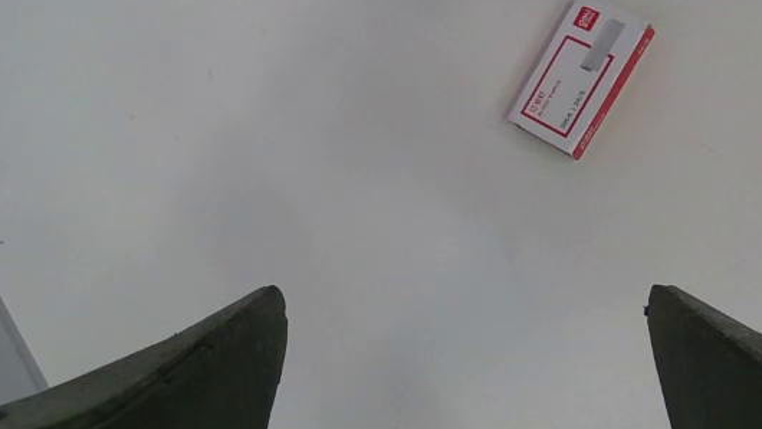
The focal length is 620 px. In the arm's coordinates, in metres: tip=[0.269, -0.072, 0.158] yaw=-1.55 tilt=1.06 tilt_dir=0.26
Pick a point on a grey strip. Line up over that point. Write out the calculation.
Grey strip: pixel (611, 29)
Spot straight below the gripper: (599, 304)
Offset right in the picture ≈ 0.012 m
Offset up in the picture ≈ 0.127 m
Picture right, in the arm's axes = (cos(yaw), sin(yaw)) = (cos(-1.55), sin(-1.55)) = (0.021, -1.000)
Picture up, in the arm's axes = (-sin(yaw), cos(yaw)) = (1.000, 0.021)
Move = offset right * picture right + offset up * picture up = 0.012 * (0.021, -1.000) + 0.127 * (1.000, 0.021) = (0.127, -0.009) m
Goal = tip + move = (0.269, -0.072) + (0.127, -0.009) = (0.396, -0.081) m
Distance to move = sqrt(0.127^2 + (-0.009)^2) = 0.127 m
Lined up already (within 0.02 m)? 0.127 >= 0.02, so no
